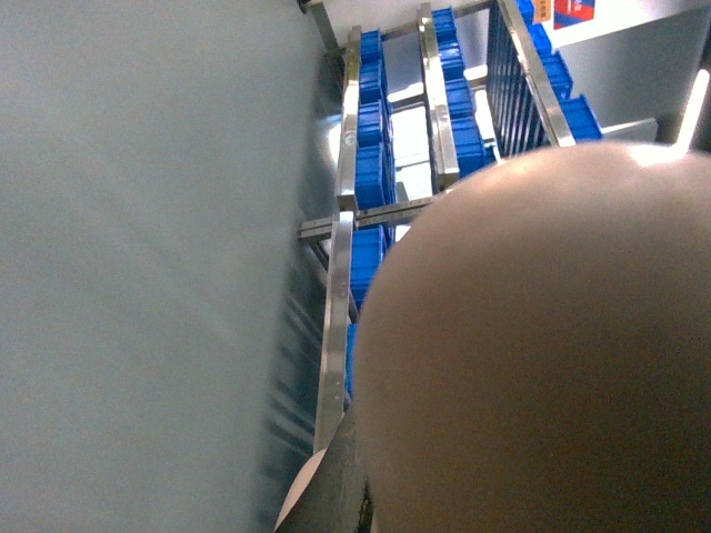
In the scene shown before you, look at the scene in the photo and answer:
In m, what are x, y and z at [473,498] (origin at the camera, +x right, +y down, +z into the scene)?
(0.014, 0.029, 0.058)

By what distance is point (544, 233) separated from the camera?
0.061 metres

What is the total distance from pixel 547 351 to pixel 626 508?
20mm

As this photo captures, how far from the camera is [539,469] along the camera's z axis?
0.178 feet

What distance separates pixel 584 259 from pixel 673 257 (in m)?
0.011

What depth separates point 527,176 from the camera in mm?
70

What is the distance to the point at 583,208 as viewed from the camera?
0.062 m

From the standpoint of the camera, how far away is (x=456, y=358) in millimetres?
60

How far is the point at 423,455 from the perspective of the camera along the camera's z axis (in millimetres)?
62

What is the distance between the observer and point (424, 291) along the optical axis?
67 mm

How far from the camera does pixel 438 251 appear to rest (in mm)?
68

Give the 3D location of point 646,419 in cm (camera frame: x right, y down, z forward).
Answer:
(3.3, 1.7, 5.2)

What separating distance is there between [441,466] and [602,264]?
0.034 metres

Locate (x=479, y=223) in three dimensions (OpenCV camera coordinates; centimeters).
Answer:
(1.7, -0.8, 6.7)

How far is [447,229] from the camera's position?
0.228ft

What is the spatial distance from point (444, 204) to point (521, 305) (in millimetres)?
25

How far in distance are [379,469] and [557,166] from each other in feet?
0.177
